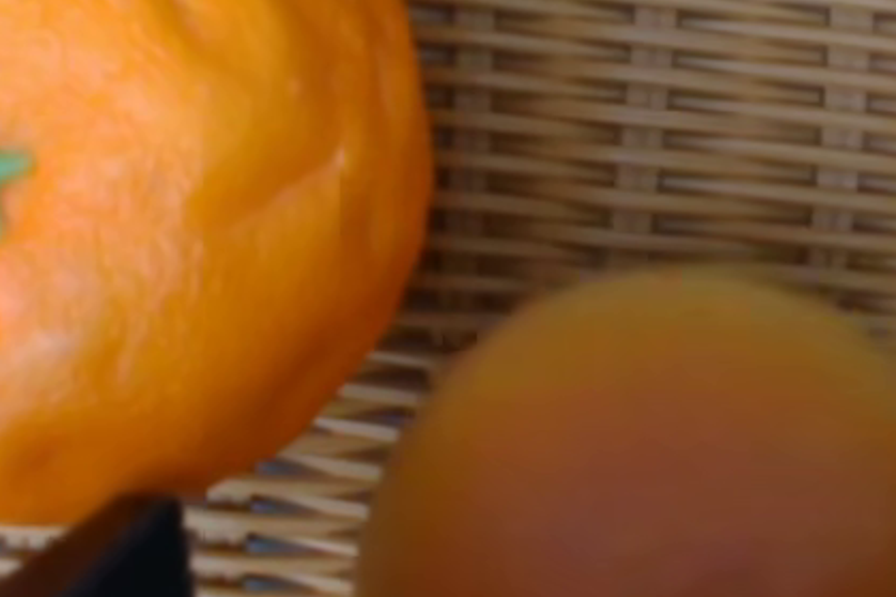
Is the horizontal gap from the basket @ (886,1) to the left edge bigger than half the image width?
yes
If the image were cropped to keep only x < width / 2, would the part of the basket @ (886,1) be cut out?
yes
